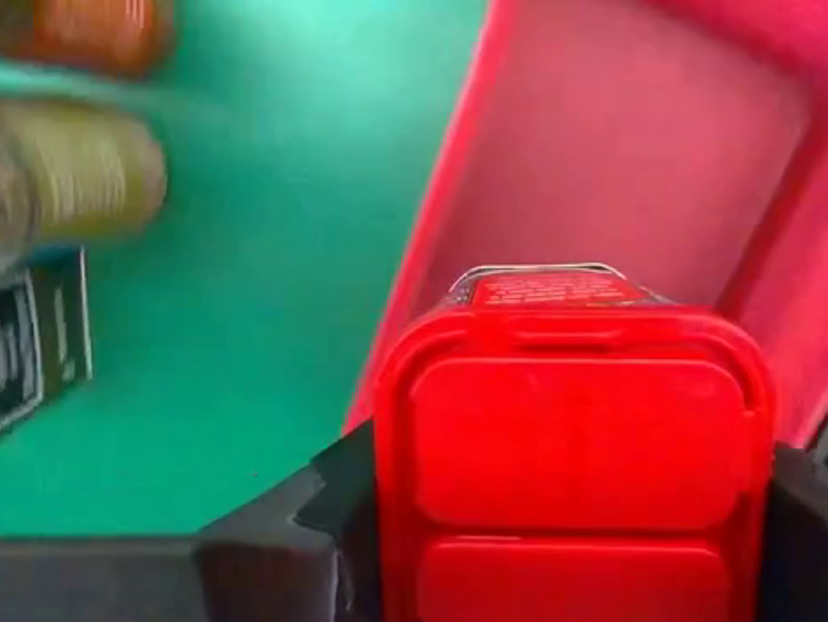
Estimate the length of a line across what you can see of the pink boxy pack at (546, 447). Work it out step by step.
Actual size ≈ 4.7 cm
Edges: (375, 447), (771, 447)
Size in pixels = 771 − 375 = 396 px
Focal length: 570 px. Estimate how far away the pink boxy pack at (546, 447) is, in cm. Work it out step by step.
Distance = focal length × actual size ÷ size in pixels = 570 × 4.7 ÷ 396 = 6.8 cm
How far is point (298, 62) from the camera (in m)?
0.193
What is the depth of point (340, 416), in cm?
23.1
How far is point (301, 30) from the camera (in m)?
0.191
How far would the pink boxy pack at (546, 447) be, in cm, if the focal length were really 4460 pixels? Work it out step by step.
Distance = focal length × actual size ÷ size in pixels = 4460 × 4.7 ÷ 396 = 52.9 cm
